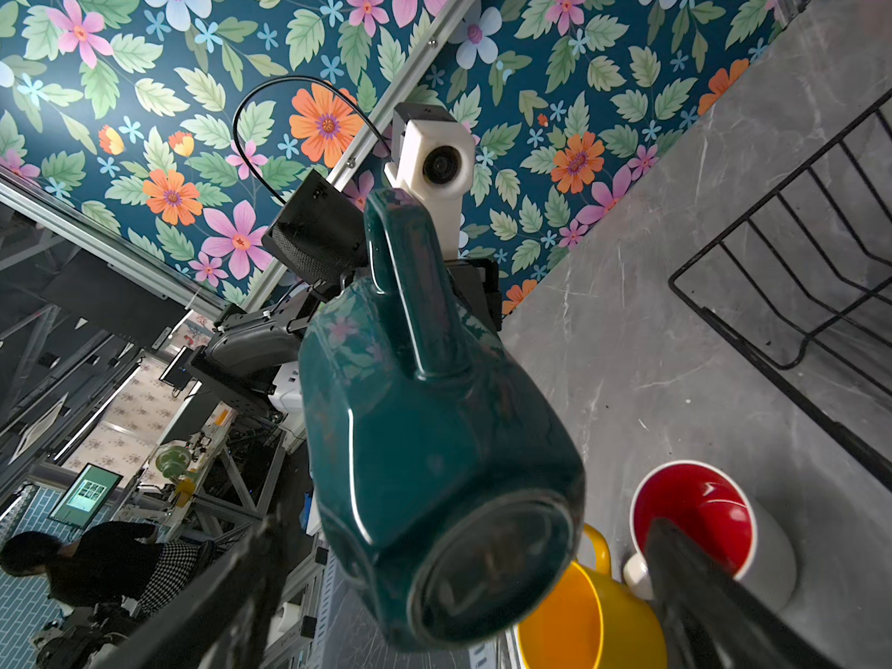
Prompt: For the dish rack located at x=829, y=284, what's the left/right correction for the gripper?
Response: 346 mm to the right

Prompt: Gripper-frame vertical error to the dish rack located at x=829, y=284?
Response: 40 mm down

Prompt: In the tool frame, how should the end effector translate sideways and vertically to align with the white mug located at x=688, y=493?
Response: 192 mm to the right, 175 mm down

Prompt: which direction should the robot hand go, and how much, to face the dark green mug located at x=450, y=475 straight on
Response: 2 mm to the left, 20 mm up

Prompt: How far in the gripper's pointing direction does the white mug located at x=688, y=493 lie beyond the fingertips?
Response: 157 mm

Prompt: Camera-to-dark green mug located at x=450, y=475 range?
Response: 85 mm

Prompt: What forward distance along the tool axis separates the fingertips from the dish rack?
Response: 262 mm

